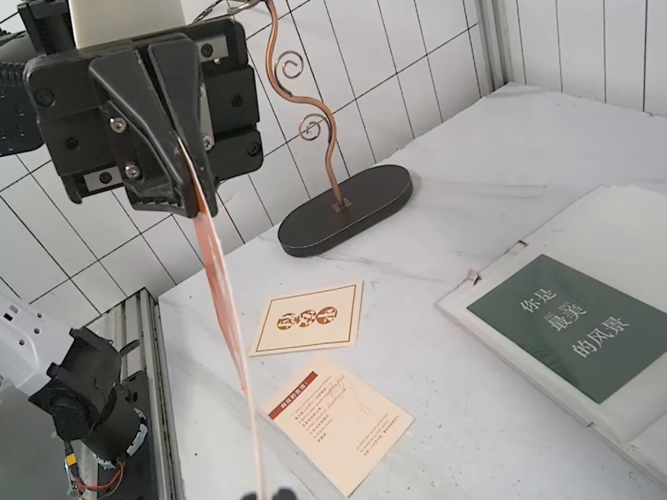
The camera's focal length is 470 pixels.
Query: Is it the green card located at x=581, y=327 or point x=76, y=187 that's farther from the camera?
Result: green card located at x=581, y=327
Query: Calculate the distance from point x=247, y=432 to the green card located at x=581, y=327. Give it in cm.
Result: 33.6
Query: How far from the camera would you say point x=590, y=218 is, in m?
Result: 0.567
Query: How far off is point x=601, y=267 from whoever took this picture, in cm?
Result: 50.5
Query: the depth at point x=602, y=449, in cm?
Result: 39.5
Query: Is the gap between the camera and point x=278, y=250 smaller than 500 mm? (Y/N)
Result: N.
